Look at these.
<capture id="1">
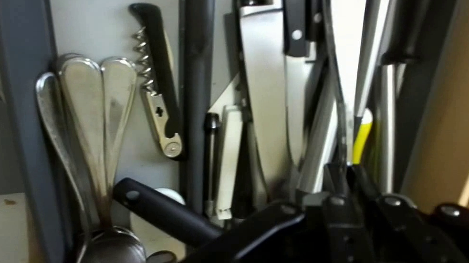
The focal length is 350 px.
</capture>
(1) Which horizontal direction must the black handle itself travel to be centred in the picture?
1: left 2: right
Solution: 2
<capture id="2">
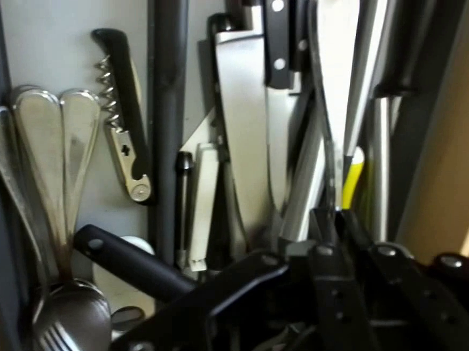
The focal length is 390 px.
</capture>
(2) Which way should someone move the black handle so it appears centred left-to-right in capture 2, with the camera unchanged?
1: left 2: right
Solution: 2
